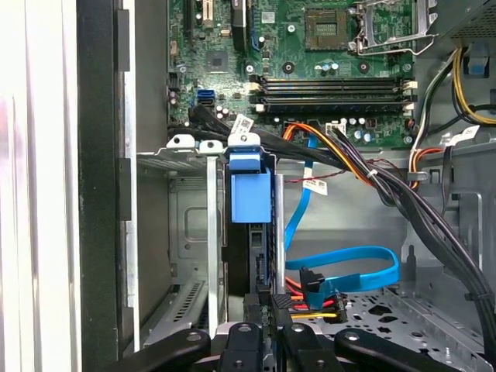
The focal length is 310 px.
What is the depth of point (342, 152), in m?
0.25
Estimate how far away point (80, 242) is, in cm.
15.0
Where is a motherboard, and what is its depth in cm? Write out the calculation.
Position in the image: (276, 62)
Endpoints: (168, 74), (412, 74)
Size in pixels = 412 - 168 = 244 px
Real size ≈ 24.1 cm
Distance = focal length * real size / size in pixels = 310 * 24.1 / 244 = 30.6 cm
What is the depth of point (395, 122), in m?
0.30
